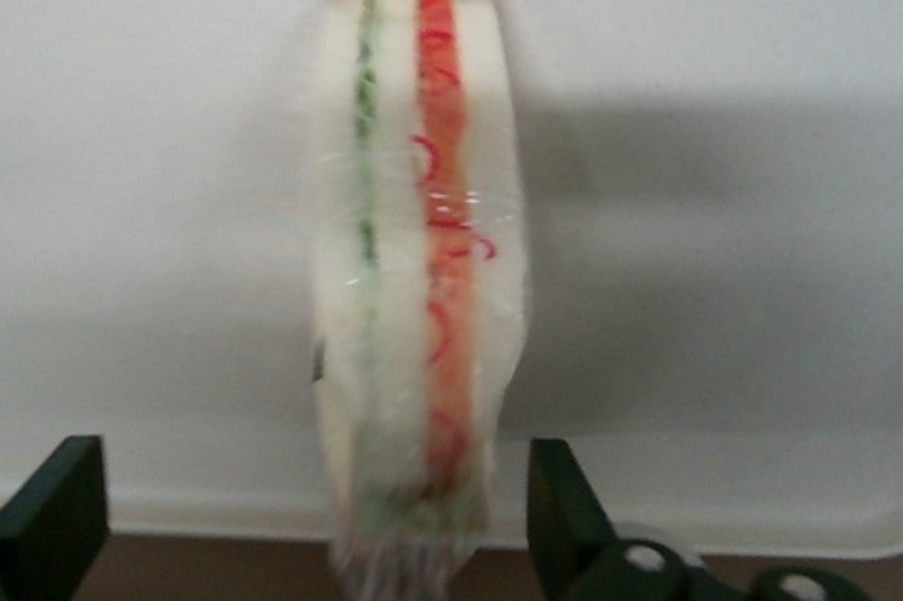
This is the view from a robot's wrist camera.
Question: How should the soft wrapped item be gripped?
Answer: Gently, without squashing it.

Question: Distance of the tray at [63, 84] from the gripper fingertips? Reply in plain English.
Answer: 0.146 metres.

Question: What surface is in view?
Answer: There is a plain, whitish tray-like surface with a raised edge, with something brown beyond it.

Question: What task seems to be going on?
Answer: A gripper seems to be picking up or placing a wrapped sandwich.

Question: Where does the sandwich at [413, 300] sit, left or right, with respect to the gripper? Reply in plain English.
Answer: Right, that's it.

